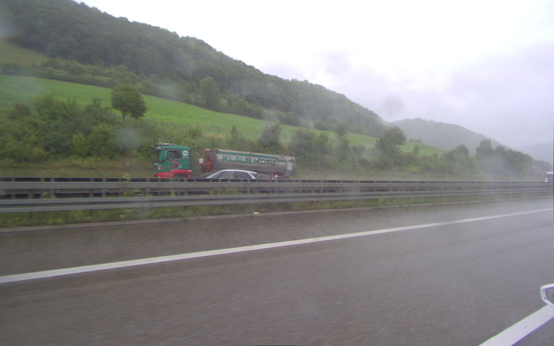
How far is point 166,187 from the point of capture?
1092cm

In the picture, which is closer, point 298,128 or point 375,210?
point 375,210

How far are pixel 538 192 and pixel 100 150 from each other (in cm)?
4207

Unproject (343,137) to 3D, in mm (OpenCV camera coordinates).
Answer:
(11365, -6349, 50324)

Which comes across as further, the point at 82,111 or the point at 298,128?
the point at 298,128

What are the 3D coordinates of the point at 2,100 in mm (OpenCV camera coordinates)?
(-56574, -14696, 58145)

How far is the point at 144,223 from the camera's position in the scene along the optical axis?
853cm

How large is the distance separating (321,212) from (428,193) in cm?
808

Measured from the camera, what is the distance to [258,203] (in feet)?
36.4

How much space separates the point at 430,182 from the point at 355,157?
33077 millimetres

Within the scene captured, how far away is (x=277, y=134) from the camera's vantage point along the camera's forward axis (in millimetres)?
39989

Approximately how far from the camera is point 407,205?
15044 mm

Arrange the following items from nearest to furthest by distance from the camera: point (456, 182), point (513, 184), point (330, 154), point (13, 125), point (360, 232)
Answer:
point (360, 232), point (456, 182), point (13, 125), point (513, 184), point (330, 154)

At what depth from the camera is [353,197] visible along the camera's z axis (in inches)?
522

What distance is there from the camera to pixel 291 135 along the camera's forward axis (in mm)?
47182

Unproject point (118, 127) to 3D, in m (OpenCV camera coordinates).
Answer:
(-17.27, -4.88, 30.55)

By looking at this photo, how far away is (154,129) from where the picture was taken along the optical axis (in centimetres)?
3304

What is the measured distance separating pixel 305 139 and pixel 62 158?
28.7m

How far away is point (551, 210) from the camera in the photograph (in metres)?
10.7

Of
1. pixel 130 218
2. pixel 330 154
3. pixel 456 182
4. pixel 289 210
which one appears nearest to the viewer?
pixel 130 218

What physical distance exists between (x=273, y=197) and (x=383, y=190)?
20.9 ft

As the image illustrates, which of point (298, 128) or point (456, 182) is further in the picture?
point (298, 128)

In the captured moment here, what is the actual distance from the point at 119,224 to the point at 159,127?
94.7 feet
